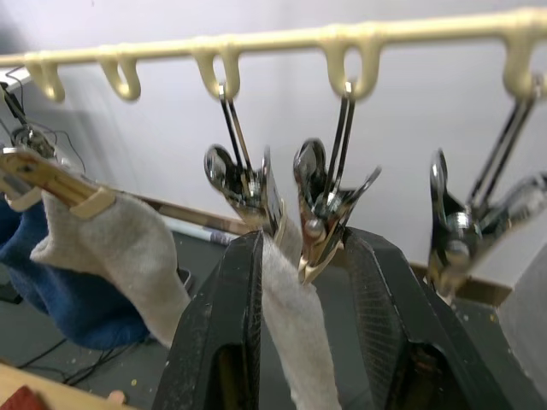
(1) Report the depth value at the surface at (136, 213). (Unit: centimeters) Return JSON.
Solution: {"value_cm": 19.3}
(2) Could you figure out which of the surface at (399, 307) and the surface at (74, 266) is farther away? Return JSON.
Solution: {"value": "surface at (74, 266)"}
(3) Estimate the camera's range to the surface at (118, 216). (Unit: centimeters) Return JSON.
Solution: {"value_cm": 18.7}
